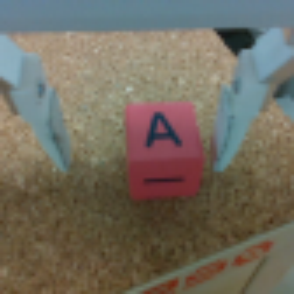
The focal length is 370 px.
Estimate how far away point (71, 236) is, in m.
0.171
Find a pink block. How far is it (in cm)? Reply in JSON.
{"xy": [162, 152], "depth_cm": 17.4}
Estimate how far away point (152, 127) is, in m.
0.180
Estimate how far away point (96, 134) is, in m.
0.204
